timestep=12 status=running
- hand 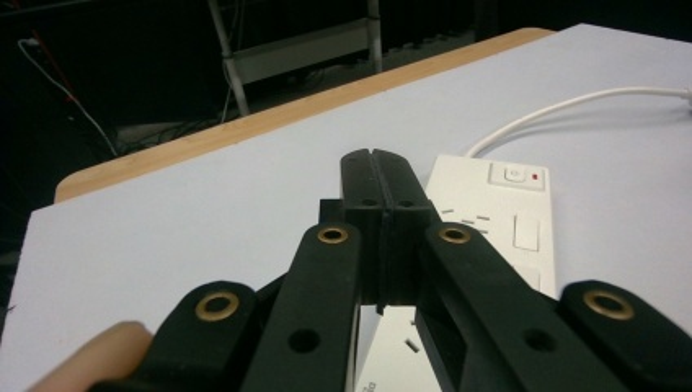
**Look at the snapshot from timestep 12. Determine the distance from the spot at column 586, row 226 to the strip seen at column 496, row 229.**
0.079 m

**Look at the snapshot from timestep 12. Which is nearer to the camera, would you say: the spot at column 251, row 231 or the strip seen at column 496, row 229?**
the strip seen at column 496, row 229

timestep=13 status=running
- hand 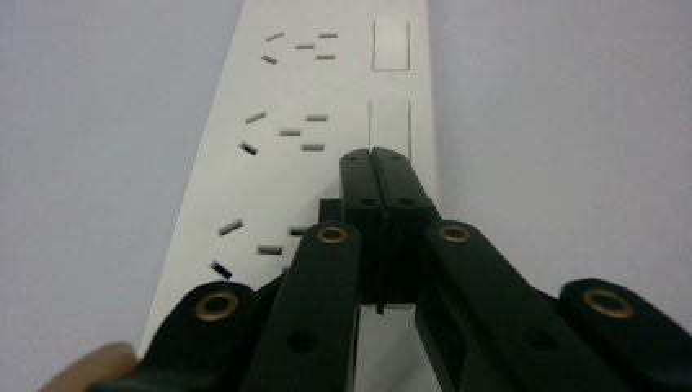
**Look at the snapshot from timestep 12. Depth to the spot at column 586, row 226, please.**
0.255 m

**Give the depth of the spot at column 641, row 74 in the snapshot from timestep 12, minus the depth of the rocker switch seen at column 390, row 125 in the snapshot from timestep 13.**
0.303 m

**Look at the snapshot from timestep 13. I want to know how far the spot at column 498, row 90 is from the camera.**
0.160 m

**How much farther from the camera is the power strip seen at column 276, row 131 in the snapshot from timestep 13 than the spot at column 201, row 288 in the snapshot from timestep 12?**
0.070 m

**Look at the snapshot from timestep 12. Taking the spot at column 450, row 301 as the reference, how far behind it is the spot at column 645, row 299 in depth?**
0.141 m

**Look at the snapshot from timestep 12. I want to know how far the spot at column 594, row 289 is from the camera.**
0.063 m

